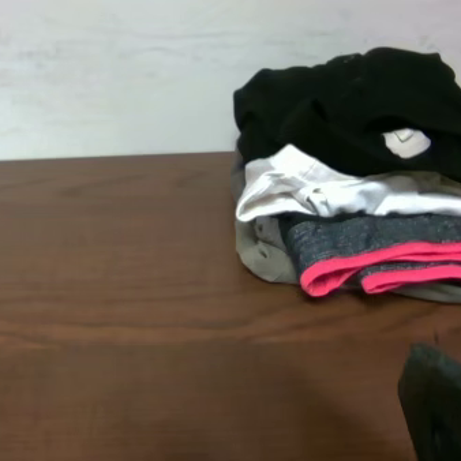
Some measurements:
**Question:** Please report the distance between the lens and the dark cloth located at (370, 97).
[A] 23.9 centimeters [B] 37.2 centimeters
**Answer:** [B]

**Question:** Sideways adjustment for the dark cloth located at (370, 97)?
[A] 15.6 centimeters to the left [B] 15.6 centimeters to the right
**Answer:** [B]

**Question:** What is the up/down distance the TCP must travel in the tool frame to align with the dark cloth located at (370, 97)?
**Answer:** 0.6 centimeters up

